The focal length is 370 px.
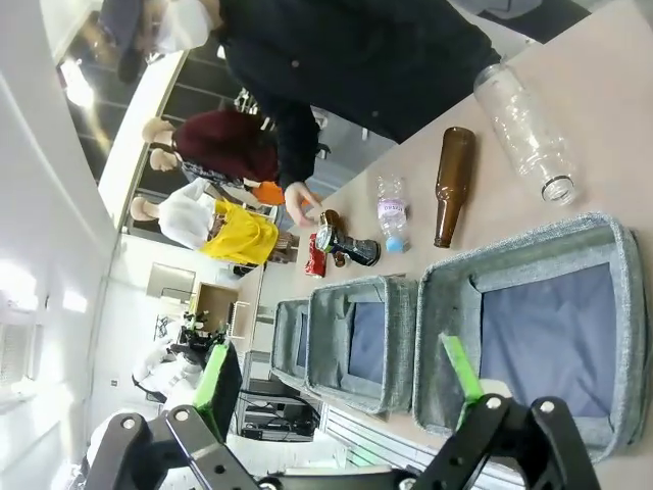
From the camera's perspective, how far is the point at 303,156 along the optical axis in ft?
3.030

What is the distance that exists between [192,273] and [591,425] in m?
6.018

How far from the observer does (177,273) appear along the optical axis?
5648mm

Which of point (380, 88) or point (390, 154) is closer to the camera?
point (380, 88)

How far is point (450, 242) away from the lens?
1.824 ft

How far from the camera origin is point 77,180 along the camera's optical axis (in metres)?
3.253

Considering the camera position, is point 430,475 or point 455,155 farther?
point 455,155

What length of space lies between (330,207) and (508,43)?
4.026 ft

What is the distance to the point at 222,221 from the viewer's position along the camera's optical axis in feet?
8.870

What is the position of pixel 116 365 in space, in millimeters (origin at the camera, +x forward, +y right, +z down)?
(4562, -3012, 1609)

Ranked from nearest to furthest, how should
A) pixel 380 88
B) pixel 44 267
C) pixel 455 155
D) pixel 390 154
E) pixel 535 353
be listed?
1. pixel 535 353
2. pixel 455 155
3. pixel 380 88
4. pixel 390 154
5. pixel 44 267

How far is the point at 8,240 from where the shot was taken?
2.000 m

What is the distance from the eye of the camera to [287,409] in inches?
102.86

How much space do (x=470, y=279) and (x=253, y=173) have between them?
6.536 feet

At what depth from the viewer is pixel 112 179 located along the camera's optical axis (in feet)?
14.933

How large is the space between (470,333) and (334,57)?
56.6 cm

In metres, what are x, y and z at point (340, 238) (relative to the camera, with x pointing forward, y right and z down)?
(0.752, 0.026, -0.031)

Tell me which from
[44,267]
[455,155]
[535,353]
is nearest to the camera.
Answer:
[535,353]

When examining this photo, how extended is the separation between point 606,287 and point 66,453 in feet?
14.936

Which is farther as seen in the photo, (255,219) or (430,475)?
(255,219)

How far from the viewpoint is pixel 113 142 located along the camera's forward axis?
4330mm

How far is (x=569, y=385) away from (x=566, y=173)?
250 mm

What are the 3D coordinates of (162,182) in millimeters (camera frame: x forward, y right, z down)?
(5338, -2567, -1111)
